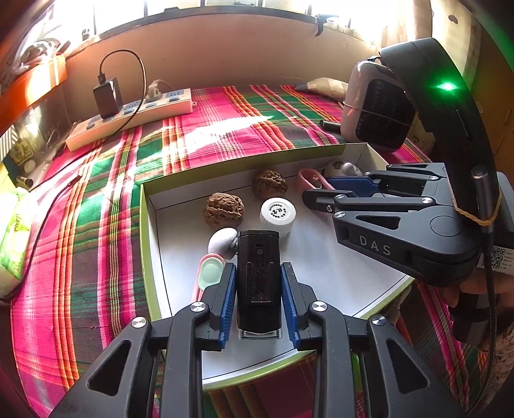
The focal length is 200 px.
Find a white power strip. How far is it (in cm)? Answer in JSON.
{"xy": [127, 114], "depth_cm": 24.2}
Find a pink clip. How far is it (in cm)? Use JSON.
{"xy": [310, 180], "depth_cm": 17.7}
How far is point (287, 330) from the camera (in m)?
0.115
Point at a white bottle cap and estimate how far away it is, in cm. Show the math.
Location: (278, 214)
Edges: (260, 209), (293, 222)
Apparent size = √((293 - 260)² + (222 - 209)²) = 35 px
True size ≈ 2.6 cm
Depth = focal length × true size / apparent size = 200 × 2.6 / 35 = 14.9 cm
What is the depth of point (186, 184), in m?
0.154
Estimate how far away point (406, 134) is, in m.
0.217
